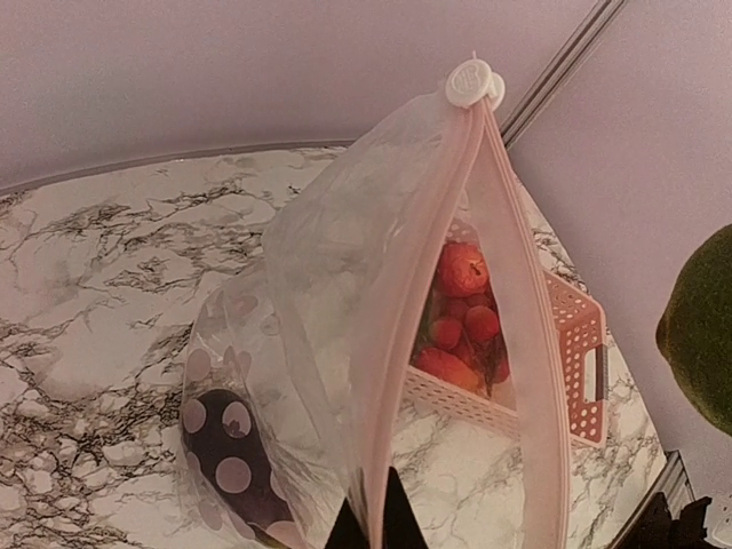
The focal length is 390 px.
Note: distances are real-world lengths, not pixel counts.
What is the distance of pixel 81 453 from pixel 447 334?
0.385 m

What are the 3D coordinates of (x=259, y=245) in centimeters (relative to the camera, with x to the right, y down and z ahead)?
(-13.0, -4.2, 42.5)

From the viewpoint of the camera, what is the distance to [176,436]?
297mm

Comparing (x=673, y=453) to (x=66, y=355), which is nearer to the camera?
(x=66, y=355)

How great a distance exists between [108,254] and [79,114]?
17.5cm

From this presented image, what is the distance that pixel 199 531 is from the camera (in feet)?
0.860

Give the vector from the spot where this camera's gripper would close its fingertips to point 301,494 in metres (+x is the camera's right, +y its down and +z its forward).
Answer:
(-0.066, 0.140, 0.218)

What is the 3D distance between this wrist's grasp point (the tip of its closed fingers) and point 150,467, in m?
0.288

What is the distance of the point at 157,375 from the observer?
315mm

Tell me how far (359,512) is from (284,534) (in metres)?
0.292

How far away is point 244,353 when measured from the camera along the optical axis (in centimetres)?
35.5

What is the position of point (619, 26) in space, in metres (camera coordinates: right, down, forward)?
(0.431, -0.447, 0.479)

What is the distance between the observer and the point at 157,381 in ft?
1.026

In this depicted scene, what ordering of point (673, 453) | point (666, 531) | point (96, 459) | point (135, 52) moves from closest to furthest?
1. point (96, 459)
2. point (135, 52)
3. point (666, 531)
4. point (673, 453)

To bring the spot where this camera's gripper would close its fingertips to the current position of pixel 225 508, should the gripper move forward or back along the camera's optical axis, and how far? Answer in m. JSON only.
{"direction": "forward", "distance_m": 0.185}

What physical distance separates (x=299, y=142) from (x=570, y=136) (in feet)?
1.630

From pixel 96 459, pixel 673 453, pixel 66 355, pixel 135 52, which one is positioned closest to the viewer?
pixel 96 459

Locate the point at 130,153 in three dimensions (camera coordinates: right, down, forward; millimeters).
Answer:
(-316, -167, 418)

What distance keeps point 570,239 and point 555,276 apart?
267mm

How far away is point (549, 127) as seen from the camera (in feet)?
2.182

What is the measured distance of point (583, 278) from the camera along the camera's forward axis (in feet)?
2.197

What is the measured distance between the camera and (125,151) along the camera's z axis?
411 millimetres

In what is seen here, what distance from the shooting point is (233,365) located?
0.347 m

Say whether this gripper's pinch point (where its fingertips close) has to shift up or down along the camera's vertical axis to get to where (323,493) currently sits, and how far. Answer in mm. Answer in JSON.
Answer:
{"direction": "down", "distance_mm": 141}

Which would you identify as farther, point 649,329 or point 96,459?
point 649,329

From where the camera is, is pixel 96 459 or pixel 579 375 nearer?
pixel 96 459

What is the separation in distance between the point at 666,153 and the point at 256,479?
2.369 ft
